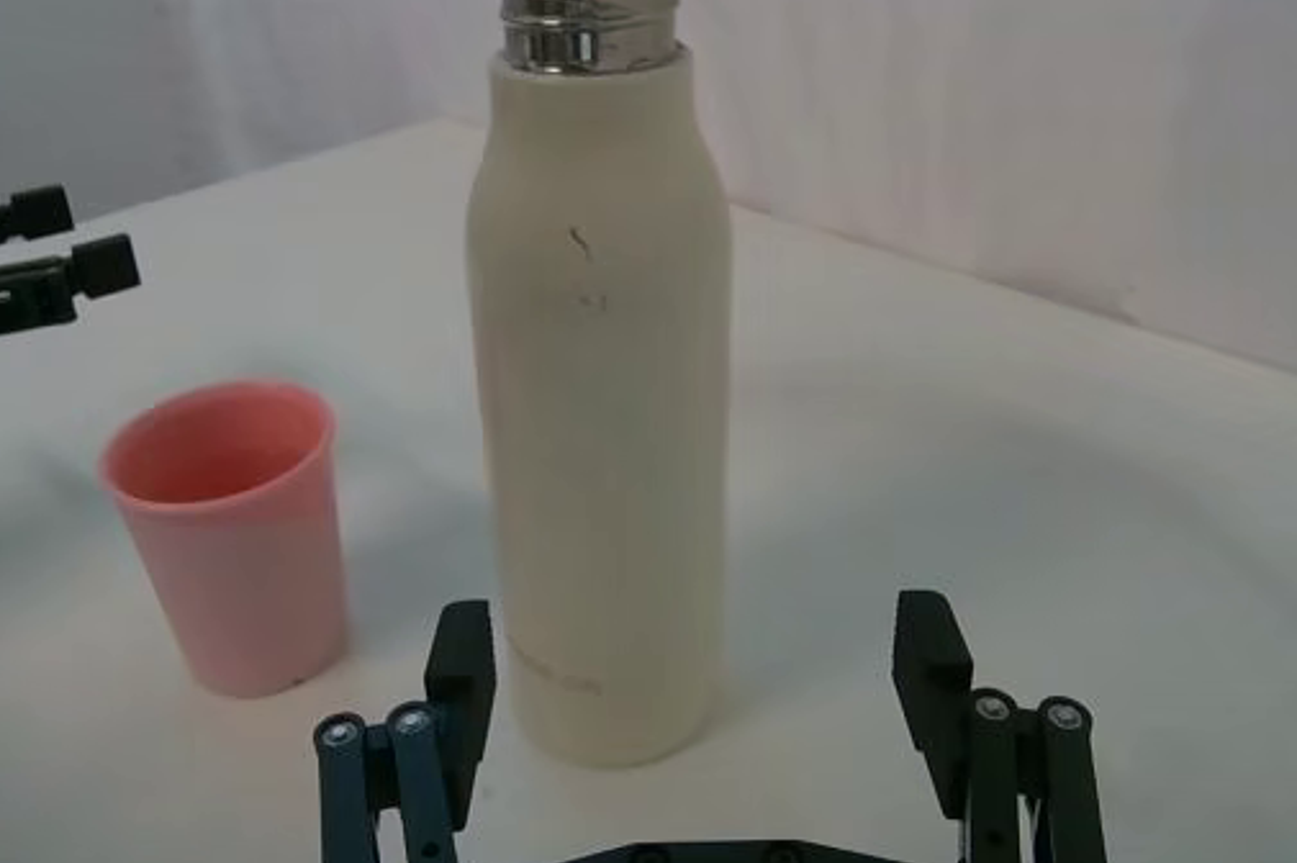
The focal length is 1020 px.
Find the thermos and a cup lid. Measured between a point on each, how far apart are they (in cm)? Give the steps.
Thermos: pixel (597, 412), depth ≈ 24.0 cm
Cup lid: pixel (229, 527), depth ≈ 28.4 cm
Difference across the image ≈ 11.3 cm
Depth difference = 28.4 − 24.0 = 4.4 cm
Distance = √(difference across the image² + depth difference²) = √(11.3² + 4.4²) = 12.1 cm
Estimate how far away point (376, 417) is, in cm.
46.8
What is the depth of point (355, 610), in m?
0.357
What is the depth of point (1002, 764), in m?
0.141
